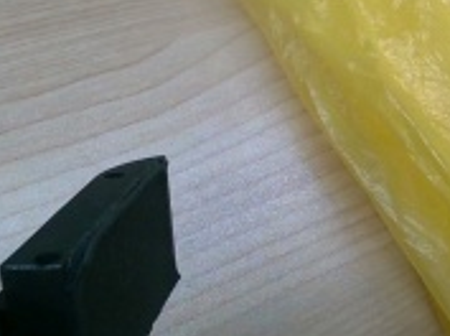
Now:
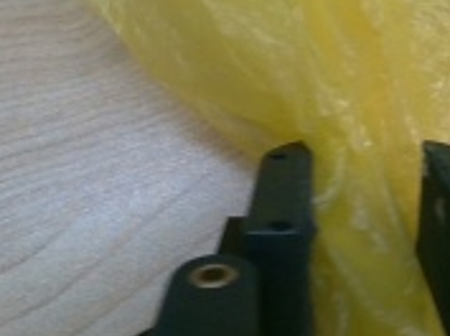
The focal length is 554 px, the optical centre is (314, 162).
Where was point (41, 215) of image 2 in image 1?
[151, 36]
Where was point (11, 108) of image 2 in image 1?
out of view
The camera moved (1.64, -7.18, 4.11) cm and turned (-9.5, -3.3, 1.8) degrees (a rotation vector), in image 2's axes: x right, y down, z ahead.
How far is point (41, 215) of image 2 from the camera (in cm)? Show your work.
In image 1: (151, 36)
Lens distortion: small
Without the rotation = (151, 36) rotated by (9.5, 3.3, -1.8) degrees = (172, -57)
Shift in y = -57 - 215 = -272 px
Pixels from centre = -57 - 162 = -219 px
Depth = (focal length × move down - pixels from centre × move ahead) / shift = (554 × (-7.18) - (-219) × 4.11) / (-272) = (-3977.72 - (-900.09)) / (-272) = -3077.63 / (-272) = 11.3 cm
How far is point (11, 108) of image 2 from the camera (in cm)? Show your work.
In image 1: out of view, so can't triangulate
Depth by eye ≈ 12.0 cm
